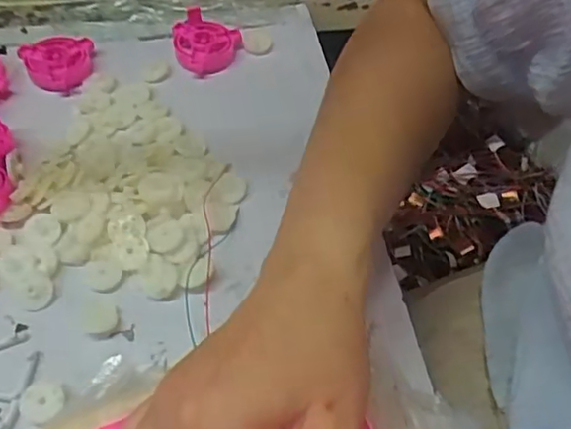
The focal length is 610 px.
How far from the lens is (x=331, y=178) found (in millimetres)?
319

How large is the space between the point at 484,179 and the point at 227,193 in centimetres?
54.2

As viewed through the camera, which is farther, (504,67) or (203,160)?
(203,160)

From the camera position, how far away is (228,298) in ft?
1.24

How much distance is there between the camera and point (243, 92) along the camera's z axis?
1.590ft

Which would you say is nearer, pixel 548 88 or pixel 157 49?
pixel 548 88

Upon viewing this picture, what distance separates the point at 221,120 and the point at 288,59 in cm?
8.5

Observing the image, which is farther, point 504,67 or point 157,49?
point 157,49

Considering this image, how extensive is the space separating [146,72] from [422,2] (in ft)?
0.77

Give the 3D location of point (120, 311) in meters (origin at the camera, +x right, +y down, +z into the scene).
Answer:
(-0.099, 0.058, 0.366)

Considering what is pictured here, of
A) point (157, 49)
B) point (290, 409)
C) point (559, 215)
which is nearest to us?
point (290, 409)

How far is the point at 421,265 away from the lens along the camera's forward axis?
31.37 inches

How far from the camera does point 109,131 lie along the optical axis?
1.464 ft

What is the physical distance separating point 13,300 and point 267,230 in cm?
16.0

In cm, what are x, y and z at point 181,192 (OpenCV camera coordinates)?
(-6.9, -1.5, 40.5)

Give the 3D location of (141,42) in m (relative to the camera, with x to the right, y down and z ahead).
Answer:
(-0.120, -0.143, 0.516)

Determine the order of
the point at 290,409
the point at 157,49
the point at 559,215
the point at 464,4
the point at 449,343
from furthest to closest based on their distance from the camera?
the point at 157,49
the point at 449,343
the point at 464,4
the point at 559,215
the point at 290,409

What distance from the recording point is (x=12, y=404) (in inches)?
12.84

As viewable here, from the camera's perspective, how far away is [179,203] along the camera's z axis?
1.308ft

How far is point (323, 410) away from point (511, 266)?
28.1 centimetres

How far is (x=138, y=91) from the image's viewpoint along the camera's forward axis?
0.47 m

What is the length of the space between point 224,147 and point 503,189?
519 millimetres

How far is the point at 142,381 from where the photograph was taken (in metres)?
0.34
